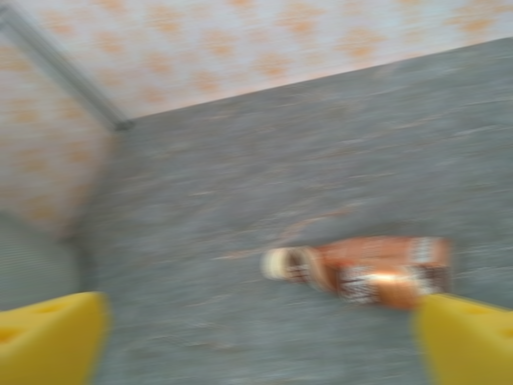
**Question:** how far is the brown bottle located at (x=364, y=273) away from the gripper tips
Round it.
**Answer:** 18 centimeters

